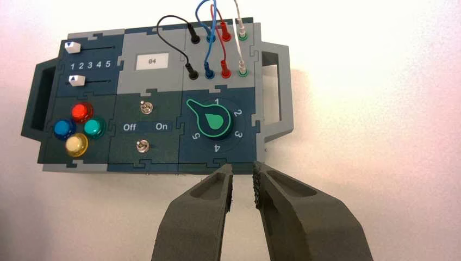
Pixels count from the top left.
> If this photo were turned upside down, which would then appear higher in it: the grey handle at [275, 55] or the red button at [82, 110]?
The red button
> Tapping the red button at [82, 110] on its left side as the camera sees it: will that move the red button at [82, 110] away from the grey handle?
No
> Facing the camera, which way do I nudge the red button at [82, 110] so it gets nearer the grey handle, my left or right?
Left
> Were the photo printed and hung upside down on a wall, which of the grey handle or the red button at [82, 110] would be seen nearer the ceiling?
The red button
